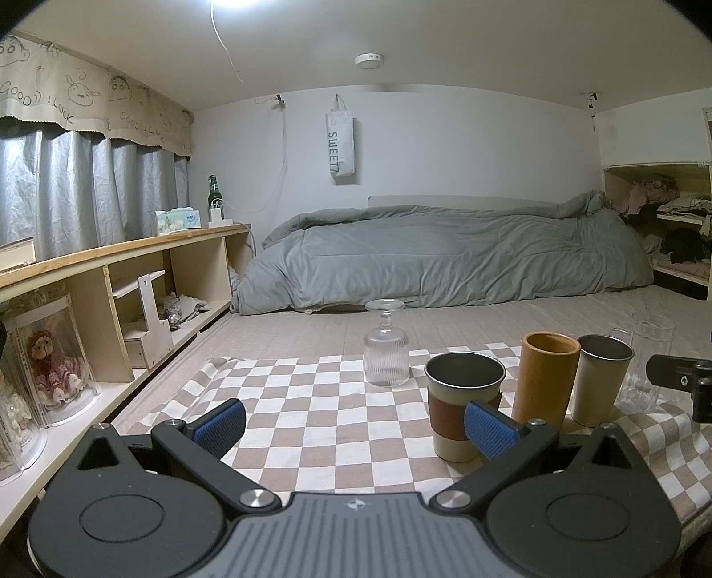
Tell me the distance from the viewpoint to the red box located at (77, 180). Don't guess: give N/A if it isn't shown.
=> N/A
So how far away from us is the checkered cloth located at (312, 400) in this picture? Don't guess: give N/A if it isn't shown.
=> 481 millimetres
